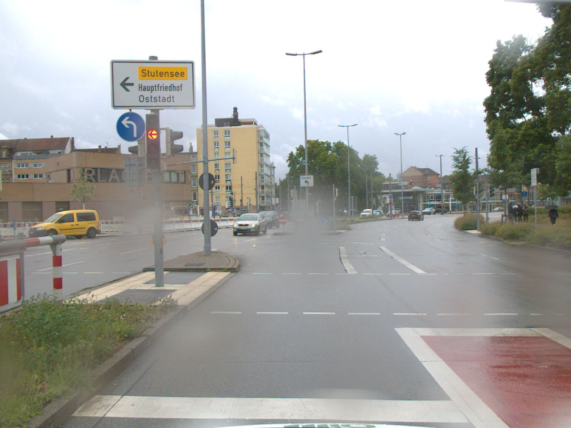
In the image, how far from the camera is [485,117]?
5529cm

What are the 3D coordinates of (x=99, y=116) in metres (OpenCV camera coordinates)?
(-3.77, -1.89, 11.75)

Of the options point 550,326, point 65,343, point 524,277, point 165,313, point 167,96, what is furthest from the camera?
point 524,277

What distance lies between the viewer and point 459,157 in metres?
51.4

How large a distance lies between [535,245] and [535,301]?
15728 mm

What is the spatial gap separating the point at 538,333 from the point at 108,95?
921 centimetres

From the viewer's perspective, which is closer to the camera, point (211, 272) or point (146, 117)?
point (146, 117)

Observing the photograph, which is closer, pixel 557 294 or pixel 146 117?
pixel 557 294

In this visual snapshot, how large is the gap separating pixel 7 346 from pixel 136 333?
1.52 m

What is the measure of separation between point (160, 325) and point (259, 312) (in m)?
2.07

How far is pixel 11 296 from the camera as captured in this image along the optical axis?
23.0 ft

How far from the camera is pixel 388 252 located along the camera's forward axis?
22122mm

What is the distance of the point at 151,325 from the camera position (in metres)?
7.32

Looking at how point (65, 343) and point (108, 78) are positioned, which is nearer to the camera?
point (65, 343)

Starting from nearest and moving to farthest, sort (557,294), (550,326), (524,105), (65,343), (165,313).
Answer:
(65,343), (550,326), (165,313), (557,294), (524,105)

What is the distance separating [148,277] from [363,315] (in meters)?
6.70

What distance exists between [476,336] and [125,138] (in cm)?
800

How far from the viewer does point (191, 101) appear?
39.4 feet

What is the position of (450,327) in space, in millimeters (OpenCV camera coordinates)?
(2212, 1455, 7704)

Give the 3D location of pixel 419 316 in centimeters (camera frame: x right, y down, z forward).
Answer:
(202, 147, 865)

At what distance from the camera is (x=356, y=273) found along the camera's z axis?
14766mm

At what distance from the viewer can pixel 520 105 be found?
4839 cm

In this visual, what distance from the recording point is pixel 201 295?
10.8 m
